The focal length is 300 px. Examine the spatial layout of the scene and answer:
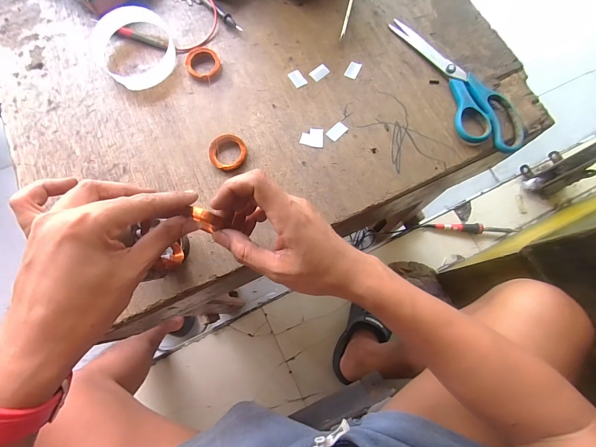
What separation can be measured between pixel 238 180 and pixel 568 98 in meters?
1.691

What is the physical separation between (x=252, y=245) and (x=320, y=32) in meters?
0.338

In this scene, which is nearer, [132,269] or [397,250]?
[132,269]

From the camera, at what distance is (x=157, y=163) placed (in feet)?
1.192

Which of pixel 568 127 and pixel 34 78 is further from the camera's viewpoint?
pixel 568 127

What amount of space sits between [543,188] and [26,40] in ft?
3.914

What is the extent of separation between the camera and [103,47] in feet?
1.335

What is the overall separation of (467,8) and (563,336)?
0.445 m

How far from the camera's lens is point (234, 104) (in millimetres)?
384

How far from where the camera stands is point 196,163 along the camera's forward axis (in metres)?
0.362

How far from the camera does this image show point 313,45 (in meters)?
0.410

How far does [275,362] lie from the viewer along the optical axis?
2.485 ft

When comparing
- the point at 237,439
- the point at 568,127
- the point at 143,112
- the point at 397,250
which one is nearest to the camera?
the point at 143,112

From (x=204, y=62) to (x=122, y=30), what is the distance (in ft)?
0.418

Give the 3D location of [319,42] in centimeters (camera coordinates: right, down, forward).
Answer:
(3.0, -25.0, 41.2)

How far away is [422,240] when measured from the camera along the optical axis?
33.12 inches

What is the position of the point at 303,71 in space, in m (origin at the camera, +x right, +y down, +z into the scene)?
(0.007, -0.203, 0.398)

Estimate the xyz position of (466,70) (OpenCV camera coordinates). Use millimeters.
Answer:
(222, -201, 393)

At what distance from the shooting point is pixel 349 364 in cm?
65.8

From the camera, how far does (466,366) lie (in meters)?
0.260

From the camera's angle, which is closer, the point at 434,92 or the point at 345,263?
the point at 345,263

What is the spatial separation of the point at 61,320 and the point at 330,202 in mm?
262

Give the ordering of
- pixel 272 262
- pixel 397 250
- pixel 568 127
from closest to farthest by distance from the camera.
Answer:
1. pixel 272 262
2. pixel 397 250
3. pixel 568 127
